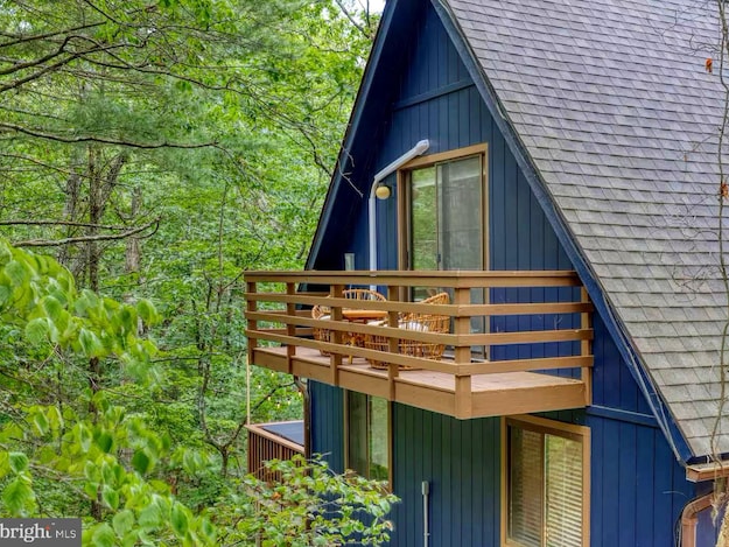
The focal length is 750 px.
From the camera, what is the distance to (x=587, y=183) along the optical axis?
235 inches

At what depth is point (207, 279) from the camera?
547 inches

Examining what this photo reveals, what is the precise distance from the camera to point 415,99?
7.91m

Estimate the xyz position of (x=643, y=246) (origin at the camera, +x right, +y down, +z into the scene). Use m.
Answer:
(2.15, -0.21, 5.76)

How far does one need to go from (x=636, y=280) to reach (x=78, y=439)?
4.30 meters

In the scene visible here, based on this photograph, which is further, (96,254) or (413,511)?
(96,254)

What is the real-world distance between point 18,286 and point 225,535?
161 inches

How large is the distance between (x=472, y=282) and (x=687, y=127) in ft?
10.6

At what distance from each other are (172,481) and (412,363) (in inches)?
435

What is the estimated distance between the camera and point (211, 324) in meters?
14.0

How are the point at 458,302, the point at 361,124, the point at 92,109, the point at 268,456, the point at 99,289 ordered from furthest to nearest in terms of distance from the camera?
1. the point at 99,289
2. the point at 268,456
3. the point at 361,124
4. the point at 92,109
5. the point at 458,302

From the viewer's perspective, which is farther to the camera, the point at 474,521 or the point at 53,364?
the point at 53,364

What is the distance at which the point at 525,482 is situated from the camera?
6.25 meters

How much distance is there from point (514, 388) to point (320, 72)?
637 cm

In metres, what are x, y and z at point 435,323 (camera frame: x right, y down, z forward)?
(0.60, 0.42, 6.26)

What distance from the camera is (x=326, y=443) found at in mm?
9720

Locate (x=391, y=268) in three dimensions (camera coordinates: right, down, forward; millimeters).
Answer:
(303, -53, 8445)

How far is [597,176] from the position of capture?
6.10 metres

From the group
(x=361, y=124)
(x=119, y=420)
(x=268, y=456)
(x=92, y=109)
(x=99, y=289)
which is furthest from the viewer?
(x=99, y=289)

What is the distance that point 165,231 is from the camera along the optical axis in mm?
14189

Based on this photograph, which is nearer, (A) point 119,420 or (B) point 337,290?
(A) point 119,420

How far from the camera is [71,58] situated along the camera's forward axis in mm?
5841

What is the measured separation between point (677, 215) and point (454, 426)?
2.78 m
